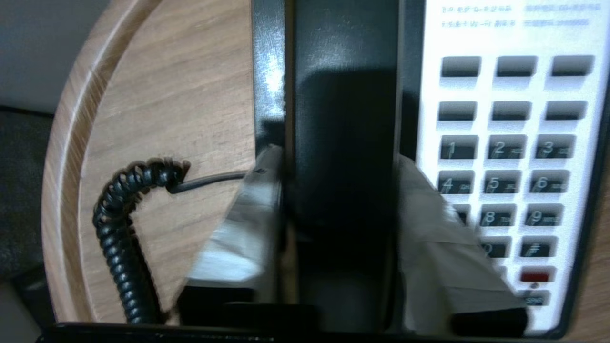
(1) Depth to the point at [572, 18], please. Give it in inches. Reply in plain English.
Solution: The depth is 4.8 in.
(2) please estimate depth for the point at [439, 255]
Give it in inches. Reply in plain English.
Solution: It's roughly 3.3 in from the lens.
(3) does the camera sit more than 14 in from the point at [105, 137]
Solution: no
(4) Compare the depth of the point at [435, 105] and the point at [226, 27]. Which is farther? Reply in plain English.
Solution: The farther one is the point at [226, 27].
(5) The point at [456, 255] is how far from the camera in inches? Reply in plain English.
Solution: 3.3 in from the camera.
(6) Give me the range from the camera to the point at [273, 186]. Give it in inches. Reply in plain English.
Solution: It's about 4.4 in away.
